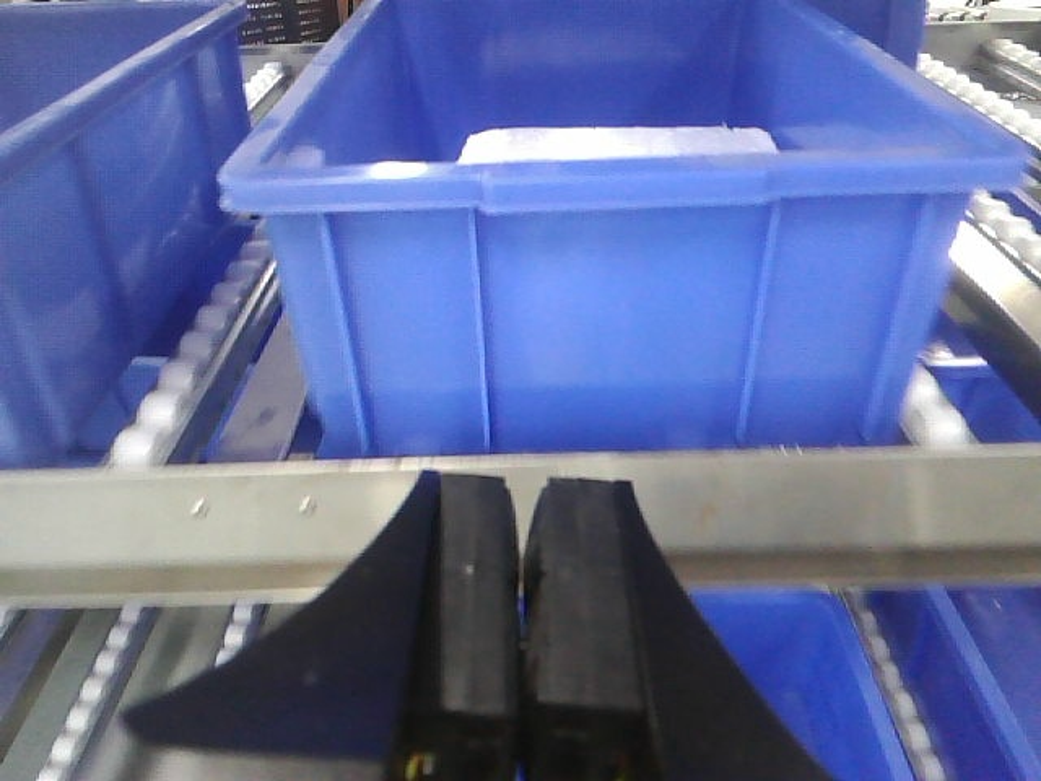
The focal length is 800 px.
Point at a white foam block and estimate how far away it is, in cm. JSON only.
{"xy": [505, 145], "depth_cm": 62.2}
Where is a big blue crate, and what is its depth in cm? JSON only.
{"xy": [739, 300], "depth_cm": 39.4}
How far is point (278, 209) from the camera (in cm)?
35.1
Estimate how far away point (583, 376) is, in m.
0.42
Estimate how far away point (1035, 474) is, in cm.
41.4
